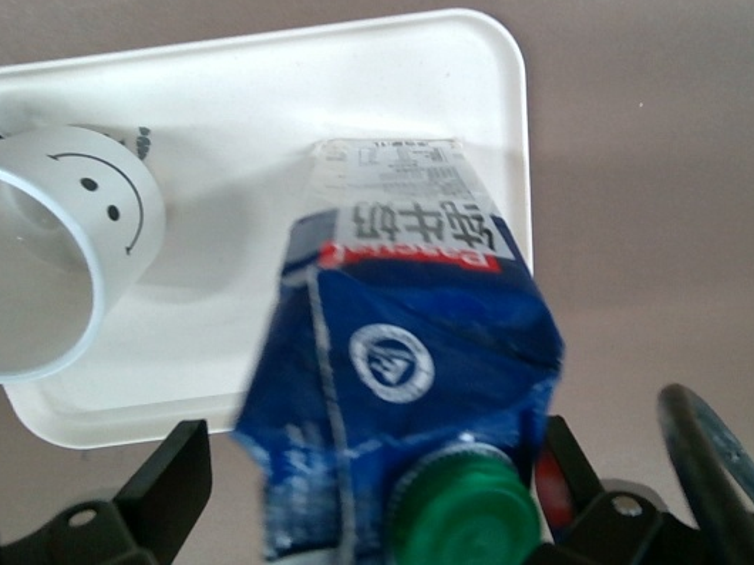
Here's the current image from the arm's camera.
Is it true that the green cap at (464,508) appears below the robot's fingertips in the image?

yes

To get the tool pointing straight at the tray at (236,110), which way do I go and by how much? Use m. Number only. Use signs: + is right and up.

-0.074, 0.104

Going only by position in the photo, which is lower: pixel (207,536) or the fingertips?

pixel (207,536)

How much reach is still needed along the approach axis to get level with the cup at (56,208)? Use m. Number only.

0.045

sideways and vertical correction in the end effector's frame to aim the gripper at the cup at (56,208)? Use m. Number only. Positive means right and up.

-0.118, 0.061

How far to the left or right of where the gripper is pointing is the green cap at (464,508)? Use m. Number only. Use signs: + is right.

0.021

